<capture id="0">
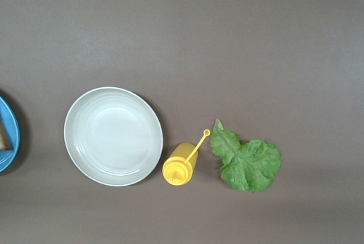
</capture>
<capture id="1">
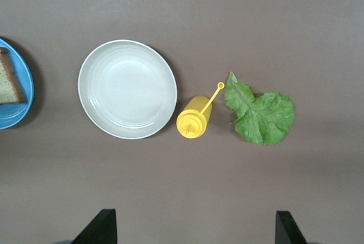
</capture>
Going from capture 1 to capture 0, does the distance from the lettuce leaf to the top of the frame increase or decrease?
increase
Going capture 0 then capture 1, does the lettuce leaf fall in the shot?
no
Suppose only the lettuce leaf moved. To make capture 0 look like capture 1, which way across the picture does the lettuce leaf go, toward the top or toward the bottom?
toward the top
